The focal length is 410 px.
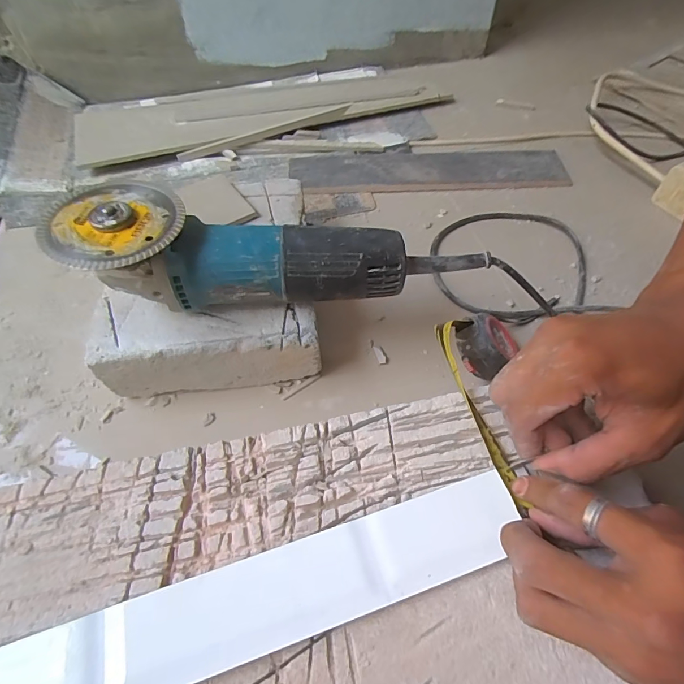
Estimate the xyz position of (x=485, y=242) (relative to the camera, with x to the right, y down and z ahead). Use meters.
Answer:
(0.182, -0.125, 0.519)

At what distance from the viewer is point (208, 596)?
233 mm

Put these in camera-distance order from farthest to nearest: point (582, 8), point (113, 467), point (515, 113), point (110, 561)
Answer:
point (582, 8) → point (515, 113) → point (113, 467) → point (110, 561)

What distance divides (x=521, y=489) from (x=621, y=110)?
0.715 metres

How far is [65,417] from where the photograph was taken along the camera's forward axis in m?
0.383

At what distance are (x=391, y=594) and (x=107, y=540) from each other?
0.178 meters

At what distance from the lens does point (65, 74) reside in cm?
62.0

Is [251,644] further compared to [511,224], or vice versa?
[511,224]

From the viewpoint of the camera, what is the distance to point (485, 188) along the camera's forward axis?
0.572 m

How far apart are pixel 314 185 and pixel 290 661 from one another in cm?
51.4

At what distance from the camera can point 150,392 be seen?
1.271 ft

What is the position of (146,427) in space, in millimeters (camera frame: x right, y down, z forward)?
(-181, 78, 378)

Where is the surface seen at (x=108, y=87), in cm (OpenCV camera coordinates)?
(-37.2, -40.4, 65.2)

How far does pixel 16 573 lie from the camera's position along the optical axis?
0.248 meters

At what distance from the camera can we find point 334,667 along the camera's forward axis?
22.3 cm

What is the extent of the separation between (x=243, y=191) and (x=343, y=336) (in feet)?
0.637

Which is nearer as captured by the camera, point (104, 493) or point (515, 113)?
point (104, 493)

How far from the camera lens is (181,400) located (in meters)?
0.391

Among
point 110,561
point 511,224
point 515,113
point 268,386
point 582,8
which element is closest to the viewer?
point 110,561

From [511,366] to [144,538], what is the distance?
25.4 centimetres

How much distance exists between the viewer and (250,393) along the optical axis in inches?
15.59

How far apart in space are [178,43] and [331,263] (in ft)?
1.836
